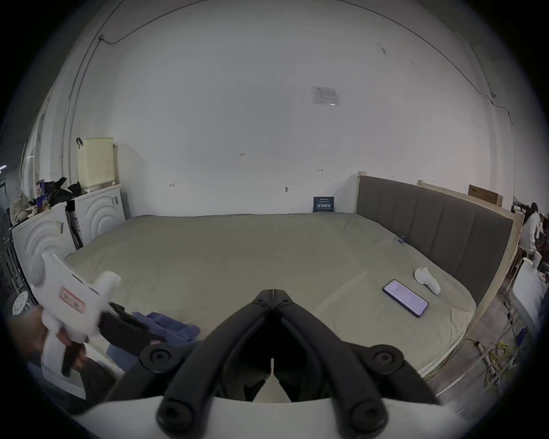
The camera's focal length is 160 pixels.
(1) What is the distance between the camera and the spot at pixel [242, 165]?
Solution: 119.0 centimeters
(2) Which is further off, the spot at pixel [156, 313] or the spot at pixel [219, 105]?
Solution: the spot at pixel [219, 105]
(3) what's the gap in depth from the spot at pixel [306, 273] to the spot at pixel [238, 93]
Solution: 46.9 centimeters
